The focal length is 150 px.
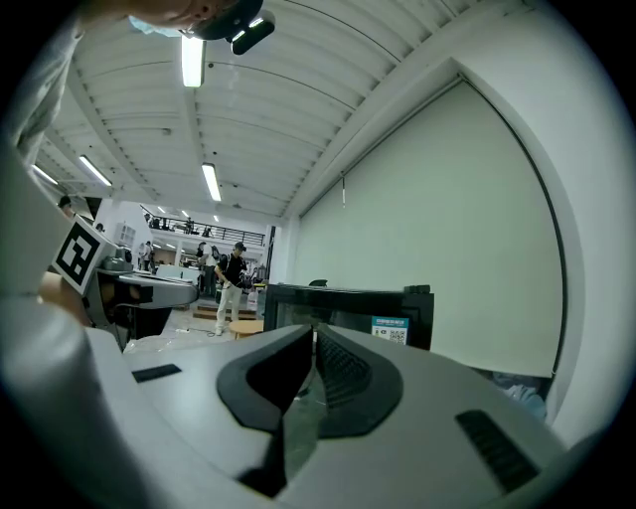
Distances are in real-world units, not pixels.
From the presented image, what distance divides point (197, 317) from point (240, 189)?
295.7 centimetres

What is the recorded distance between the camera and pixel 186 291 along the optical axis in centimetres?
15.0

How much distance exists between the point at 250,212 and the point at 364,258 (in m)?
3.510

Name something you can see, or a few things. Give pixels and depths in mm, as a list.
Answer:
- fridge (348, 313): 284 mm

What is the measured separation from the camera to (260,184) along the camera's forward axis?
9.231 ft

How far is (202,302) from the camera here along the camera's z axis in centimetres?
318.7

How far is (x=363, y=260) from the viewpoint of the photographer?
1.427 meters

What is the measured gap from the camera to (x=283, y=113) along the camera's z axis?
1396mm

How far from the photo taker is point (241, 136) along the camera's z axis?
5.517 ft

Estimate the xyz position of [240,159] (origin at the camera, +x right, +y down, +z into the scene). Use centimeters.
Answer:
(-129.1, -154.5, 212.3)

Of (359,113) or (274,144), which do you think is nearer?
(359,113)

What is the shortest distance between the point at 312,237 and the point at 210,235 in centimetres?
368.2

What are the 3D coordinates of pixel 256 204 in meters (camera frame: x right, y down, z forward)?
(-1.573, -1.219, 3.607)

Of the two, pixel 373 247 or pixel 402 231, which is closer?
pixel 402 231

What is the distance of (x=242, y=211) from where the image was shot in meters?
3.760

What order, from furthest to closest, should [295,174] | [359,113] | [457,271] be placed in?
[295,174] → [359,113] → [457,271]

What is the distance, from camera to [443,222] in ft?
2.545

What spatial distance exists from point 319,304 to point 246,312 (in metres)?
3.696
